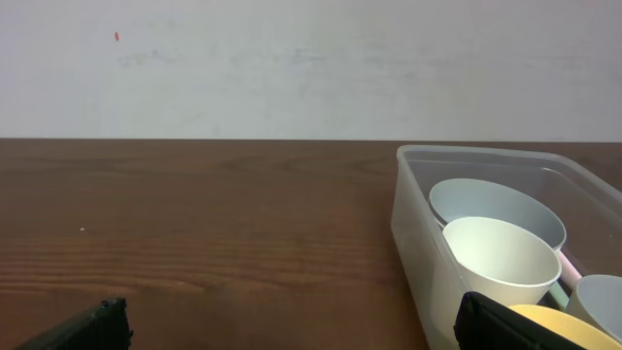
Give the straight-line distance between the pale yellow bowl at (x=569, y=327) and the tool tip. 19.4 centimetres from the fingertips.
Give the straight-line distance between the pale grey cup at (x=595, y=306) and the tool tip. 22.7 centimetres from the fingertips.
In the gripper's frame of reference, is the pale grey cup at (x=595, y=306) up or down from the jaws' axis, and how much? Move 8.4 centimetres down.
